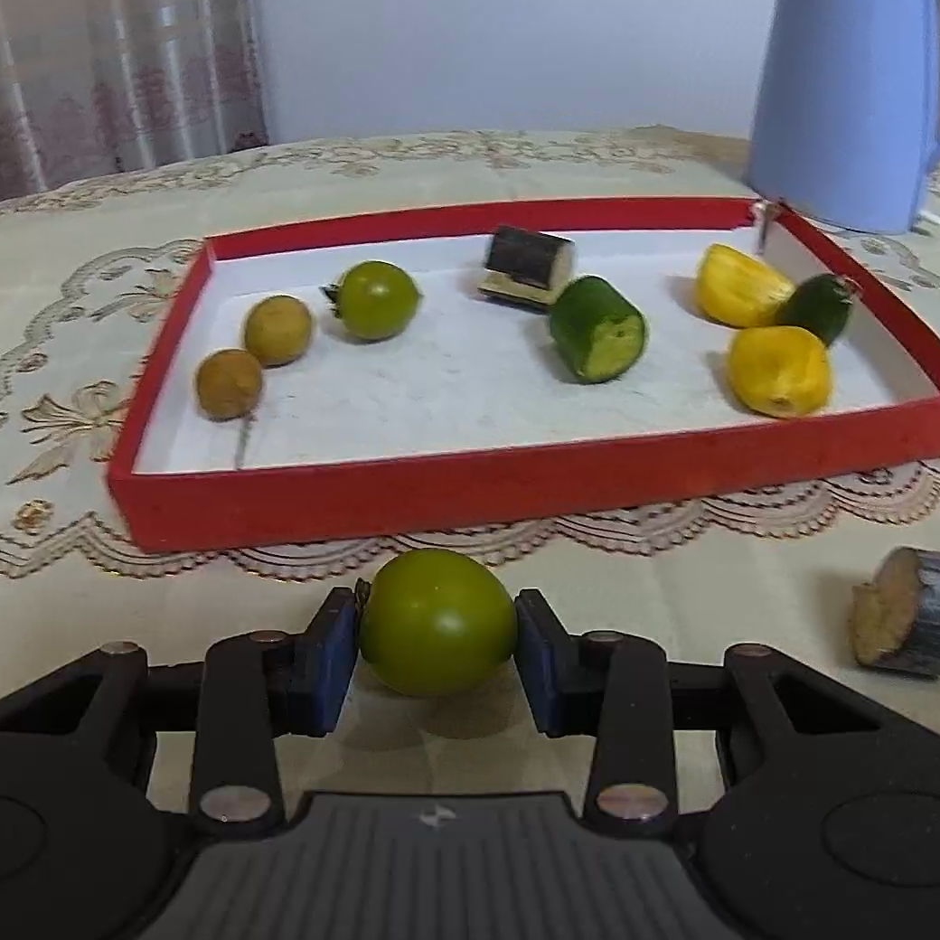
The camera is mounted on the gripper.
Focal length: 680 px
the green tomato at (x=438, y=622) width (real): 0.03 meters
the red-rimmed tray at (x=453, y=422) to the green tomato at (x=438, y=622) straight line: 0.13 meters
